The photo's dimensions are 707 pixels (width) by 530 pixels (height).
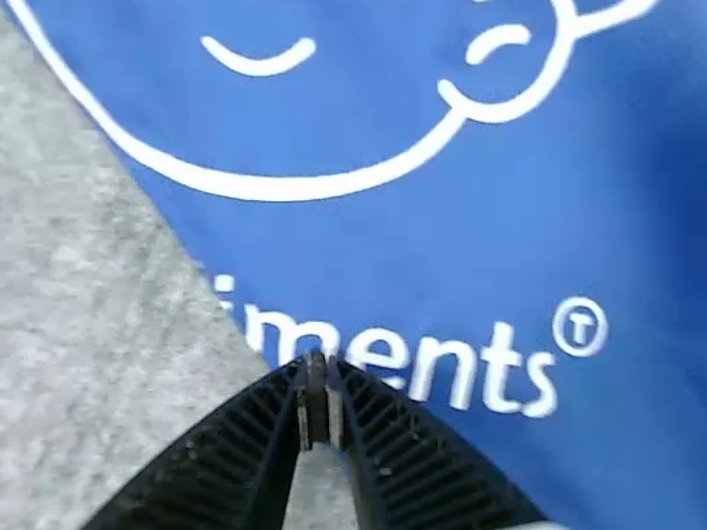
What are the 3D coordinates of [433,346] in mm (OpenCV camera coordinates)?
(17, 18, 129)

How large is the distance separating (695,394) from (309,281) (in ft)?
0.281

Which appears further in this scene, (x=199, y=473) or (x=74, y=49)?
(x=74, y=49)

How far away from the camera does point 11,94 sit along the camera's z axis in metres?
0.133

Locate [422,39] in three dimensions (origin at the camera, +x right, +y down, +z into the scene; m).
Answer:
(0.014, -0.046, 0.125)

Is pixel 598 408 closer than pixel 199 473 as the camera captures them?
No

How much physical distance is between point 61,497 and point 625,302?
132 millimetres

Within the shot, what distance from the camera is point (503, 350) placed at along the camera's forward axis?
12.9 cm

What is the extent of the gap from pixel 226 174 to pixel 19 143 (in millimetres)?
48

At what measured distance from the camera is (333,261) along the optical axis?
0.129 metres

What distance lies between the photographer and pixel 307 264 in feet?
0.422

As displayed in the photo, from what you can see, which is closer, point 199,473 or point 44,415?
point 199,473

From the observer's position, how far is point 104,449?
0.445ft

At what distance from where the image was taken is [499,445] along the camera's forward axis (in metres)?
0.130

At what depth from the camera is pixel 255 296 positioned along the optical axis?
0.131 meters

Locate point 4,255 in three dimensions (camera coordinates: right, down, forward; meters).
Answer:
(-0.078, -0.002, 0.134)

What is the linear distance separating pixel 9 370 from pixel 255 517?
0.261 ft

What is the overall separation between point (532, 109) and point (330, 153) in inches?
1.68

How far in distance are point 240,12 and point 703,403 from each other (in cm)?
12.8

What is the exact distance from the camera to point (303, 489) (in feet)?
0.443

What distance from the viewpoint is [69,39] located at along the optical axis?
0.130 m
